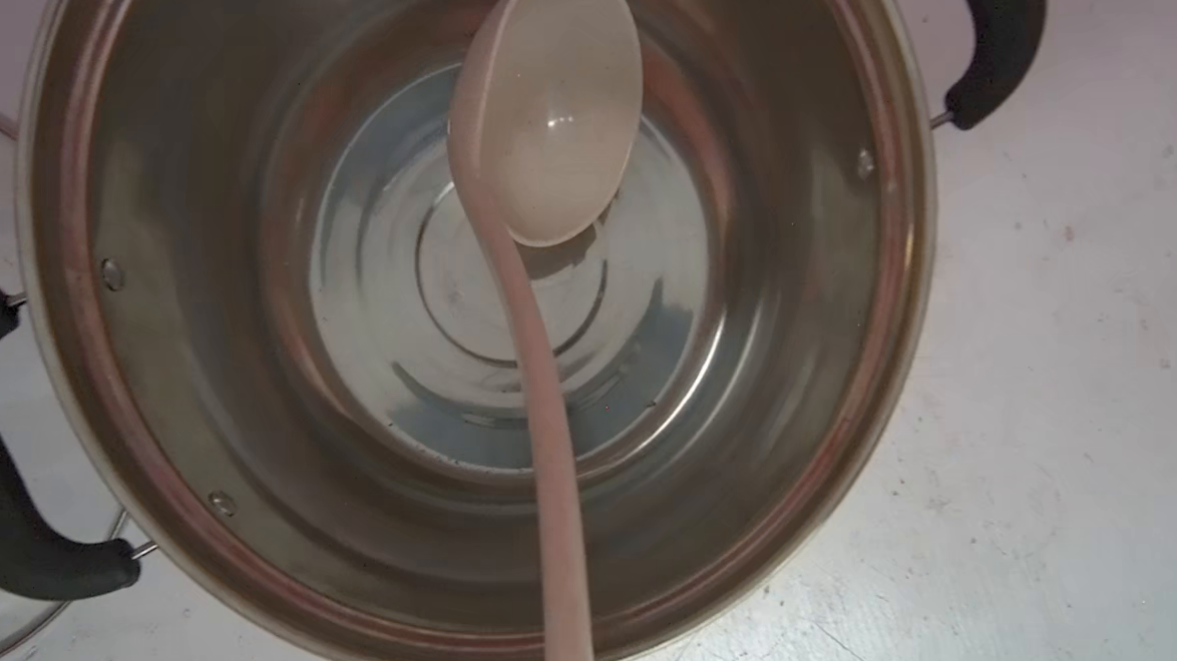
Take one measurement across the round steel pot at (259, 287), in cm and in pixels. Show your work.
Real size ≈ 26.3 cm
Edge pixels: (22, 235), (930, 235)
Size in the image = 930 - 22 = 908 px
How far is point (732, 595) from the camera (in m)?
0.201
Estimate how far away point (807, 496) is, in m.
0.209
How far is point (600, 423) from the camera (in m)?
0.318
